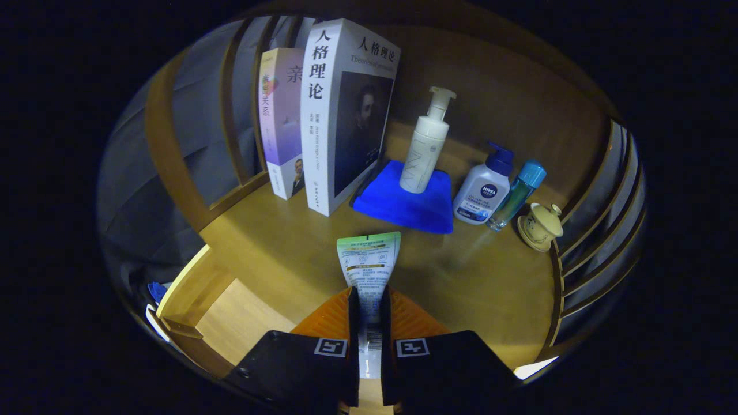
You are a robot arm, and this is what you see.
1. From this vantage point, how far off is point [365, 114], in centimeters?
That's 18.9 cm.
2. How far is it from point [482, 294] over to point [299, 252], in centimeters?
~21.8 cm
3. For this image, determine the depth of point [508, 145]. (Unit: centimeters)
The camera is 22.8 cm from point [508, 145].
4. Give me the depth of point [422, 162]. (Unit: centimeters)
22.7 cm, roughly.
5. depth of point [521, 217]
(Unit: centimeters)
The depth is 25.4 cm.
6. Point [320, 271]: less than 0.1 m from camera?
nope
